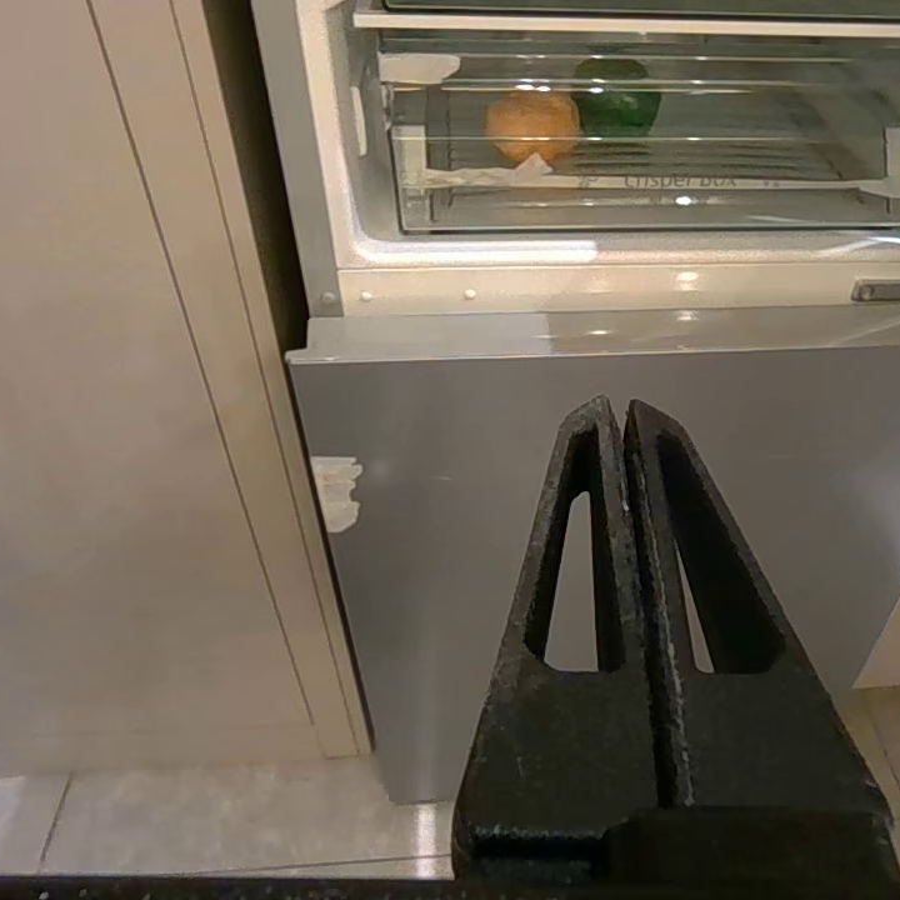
The real-world width of the tan potato is close to 0.048 meters.
The estimate for the length of the tan potato is 0.073 meters.
The distance from the camera to the dark green bell pepper is 0.615 meters.
The distance from the fridge drawer to the dark green bell pepper is 0.091 meters.
